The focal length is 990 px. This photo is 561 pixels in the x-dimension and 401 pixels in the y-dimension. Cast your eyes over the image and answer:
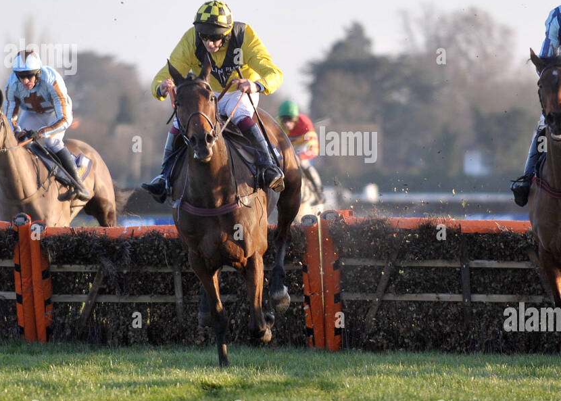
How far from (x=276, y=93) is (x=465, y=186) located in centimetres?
994

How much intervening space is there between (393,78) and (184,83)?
33.6 m

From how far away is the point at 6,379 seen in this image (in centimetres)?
646

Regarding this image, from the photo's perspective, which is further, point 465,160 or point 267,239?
point 465,160

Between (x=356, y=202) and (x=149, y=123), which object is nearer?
(x=356, y=202)

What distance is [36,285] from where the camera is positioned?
27.0ft

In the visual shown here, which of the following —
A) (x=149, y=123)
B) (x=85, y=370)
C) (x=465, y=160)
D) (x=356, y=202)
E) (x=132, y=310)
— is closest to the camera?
(x=85, y=370)

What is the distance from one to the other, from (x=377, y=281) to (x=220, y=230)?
1.69m

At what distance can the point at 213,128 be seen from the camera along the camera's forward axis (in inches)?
253

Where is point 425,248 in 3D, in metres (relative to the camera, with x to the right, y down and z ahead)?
(1.14, 0.38, 7.80)

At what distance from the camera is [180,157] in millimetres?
7251

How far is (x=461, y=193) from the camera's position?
31710mm

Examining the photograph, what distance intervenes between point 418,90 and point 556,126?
104ft

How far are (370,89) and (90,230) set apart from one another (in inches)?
1287

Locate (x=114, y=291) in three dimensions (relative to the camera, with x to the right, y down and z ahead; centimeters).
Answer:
(-136, 75, 827)

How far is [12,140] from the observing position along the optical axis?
1007cm

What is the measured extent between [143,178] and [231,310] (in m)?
33.1

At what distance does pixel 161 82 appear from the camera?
7.06 metres

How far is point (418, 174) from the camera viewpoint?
3600cm

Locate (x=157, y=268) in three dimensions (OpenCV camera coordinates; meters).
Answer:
(-1.00, 0.56, 8.20)

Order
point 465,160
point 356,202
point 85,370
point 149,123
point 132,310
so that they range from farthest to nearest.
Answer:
point 149,123, point 465,160, point 356,202, point 132,310, point 85,370

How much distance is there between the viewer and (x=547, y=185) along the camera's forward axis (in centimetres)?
689
